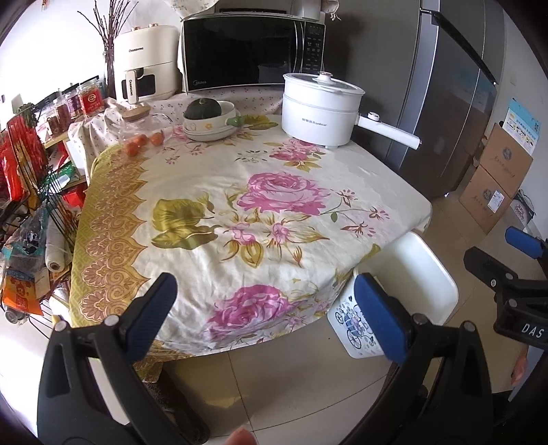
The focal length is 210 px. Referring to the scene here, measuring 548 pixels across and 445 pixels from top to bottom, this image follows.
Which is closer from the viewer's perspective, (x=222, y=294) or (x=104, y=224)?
(x=222, y=294)

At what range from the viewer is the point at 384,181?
45.4 centimetres

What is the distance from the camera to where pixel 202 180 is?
1.387 feet

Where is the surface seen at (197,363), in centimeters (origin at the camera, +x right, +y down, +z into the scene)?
(-17.4, 37.8, 42.4)

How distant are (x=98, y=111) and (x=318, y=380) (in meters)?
1.10

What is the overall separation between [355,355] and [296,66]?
862mm

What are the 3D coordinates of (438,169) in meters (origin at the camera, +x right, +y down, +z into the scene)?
(0.767, -0.204, 0.677)

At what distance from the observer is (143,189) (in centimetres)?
39.5

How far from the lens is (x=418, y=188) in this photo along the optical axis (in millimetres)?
714

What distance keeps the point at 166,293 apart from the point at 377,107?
2.578 ft

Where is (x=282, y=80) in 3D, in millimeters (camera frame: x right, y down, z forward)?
(56, -446, 589)

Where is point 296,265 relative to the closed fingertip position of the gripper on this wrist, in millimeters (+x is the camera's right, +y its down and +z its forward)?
(44, 36, 159)

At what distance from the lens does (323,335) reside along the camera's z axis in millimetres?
487

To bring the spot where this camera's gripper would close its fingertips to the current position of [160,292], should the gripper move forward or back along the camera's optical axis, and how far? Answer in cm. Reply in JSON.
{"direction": "back", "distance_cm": 4.2}

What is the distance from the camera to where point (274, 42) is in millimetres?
480

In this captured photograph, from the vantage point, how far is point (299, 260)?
0.30 metres

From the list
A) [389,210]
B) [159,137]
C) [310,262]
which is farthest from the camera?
[159,137]

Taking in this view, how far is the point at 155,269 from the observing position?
0.903 ft

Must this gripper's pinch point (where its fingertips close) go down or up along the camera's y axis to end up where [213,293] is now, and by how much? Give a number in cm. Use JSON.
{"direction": "down", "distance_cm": 6.7}

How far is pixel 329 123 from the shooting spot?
0.48 metres

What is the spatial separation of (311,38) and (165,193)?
2.079ft

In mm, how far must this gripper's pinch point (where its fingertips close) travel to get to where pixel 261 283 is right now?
157

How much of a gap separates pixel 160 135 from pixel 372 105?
706 mm

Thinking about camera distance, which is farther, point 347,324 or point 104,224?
point 347,324

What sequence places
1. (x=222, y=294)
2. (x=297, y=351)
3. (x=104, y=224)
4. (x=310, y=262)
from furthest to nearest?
(x=297, y=351) > (x=104, y=224) > (x=310, y=262) > (x=222, y=294)

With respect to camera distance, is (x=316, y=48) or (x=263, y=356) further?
(x=316, y=48)

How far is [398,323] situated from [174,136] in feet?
2.18
